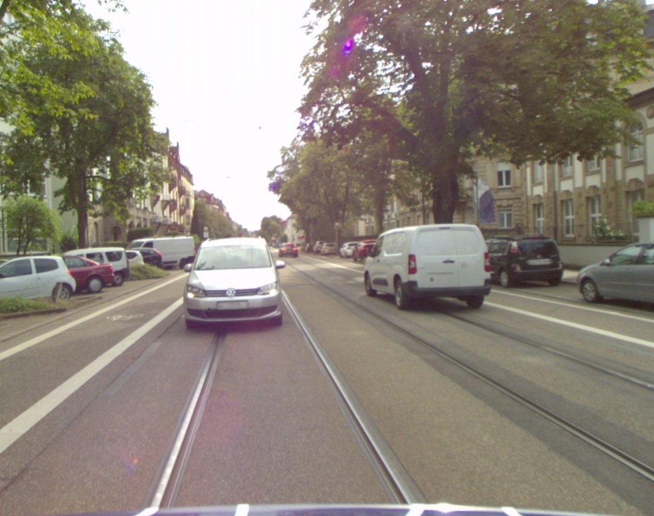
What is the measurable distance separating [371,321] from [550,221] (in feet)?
92.4

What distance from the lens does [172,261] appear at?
3377 cm

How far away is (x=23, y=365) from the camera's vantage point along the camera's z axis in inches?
281

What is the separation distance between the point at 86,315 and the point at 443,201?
16.8m

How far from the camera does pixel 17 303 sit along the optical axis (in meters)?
11.6

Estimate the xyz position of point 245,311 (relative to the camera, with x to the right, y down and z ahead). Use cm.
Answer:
(-145, 89, 864)

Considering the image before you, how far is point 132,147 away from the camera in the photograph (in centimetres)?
2516

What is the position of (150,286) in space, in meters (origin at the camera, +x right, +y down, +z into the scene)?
(-7.62, 1.22, 21.05)

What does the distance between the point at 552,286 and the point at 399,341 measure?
34.7ft

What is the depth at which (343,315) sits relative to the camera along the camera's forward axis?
11.6 metres

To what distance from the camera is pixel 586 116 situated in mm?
17058

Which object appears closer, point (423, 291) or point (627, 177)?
point (423, 291)

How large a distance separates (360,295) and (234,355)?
850 cm

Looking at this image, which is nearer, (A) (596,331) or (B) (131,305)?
(A) (596,331)

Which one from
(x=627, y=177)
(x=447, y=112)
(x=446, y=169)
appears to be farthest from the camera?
(x=627, y=177)

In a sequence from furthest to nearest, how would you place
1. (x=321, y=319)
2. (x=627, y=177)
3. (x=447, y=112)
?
(x=627, y=177) > (x=447, y=112) > (x=321, y=319)

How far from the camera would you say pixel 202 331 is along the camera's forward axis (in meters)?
9.78

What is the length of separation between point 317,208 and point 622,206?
37.0 m

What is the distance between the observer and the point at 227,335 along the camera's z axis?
9.15 metres

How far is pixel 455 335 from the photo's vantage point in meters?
9.30

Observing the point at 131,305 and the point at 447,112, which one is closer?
the point at 131,305

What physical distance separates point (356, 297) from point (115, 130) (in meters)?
13.3

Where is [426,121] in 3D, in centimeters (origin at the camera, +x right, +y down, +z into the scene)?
(396, -584, 2297)
